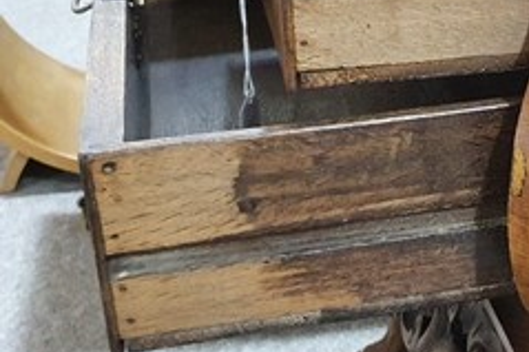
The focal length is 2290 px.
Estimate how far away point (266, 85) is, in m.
2.40
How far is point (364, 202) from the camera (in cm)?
193.3
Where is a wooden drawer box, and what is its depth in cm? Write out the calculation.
Location: (279, 173)
Endpoints: (94, 18), (465, 297)
Size in pixels = √((465 - 94)² + (297 - 18)²) = 464 px
Physical size ≈ 39.3 cm
Depth = focal length × physical size / size in pixels = 2290 × 39.3 / 464 = 194.0 cm
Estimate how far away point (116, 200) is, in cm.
187.6
